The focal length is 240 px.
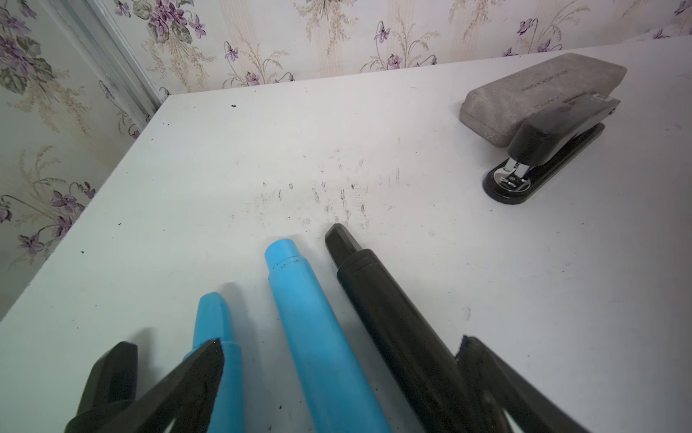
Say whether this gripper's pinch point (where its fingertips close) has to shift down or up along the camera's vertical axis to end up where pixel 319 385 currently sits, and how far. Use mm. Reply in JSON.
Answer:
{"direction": "down", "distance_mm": 32}

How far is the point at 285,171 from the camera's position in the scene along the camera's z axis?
0.262m

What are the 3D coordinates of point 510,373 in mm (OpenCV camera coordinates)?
(52, 46, 74)

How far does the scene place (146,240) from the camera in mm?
226

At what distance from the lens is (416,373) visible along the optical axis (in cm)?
12.4

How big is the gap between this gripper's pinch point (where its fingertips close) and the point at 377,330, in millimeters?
53

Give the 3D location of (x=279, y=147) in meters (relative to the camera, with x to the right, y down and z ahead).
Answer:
(-0.075, -0.074, 0.290)

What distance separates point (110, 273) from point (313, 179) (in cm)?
19.3

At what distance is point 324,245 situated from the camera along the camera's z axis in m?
0.205

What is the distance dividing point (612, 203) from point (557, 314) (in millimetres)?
117

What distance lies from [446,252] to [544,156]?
0.311 feet

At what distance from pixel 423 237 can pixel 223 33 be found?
0.398m

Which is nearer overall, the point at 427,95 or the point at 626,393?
the point at 626,393

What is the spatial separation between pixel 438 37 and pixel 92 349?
51.6 cm

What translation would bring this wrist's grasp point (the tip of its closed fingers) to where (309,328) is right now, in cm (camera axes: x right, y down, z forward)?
(-1.9, 1.2, 4.7)

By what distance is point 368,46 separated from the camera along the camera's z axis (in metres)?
0.378

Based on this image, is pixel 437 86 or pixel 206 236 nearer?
pixel 206 236

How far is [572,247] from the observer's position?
0.597 feet

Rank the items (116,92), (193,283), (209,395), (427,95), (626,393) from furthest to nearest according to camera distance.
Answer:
1. (116,92)
2. (427,95)
3. (193,283)
4. (626,393)
5. (209,395)

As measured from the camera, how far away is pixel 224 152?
0.294 m

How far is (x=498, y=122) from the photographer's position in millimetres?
237

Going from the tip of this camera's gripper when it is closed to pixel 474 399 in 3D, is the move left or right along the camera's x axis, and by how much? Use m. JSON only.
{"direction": "right", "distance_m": 0.047}

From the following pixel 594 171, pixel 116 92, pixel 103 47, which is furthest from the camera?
pixel 116 92

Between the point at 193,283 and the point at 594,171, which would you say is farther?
the point at 594,171

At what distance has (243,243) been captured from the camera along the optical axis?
21.3 centimetres

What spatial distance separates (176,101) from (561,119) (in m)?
0.479

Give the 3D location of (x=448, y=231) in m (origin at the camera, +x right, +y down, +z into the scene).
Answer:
(0.088, 0.014, 0.201)
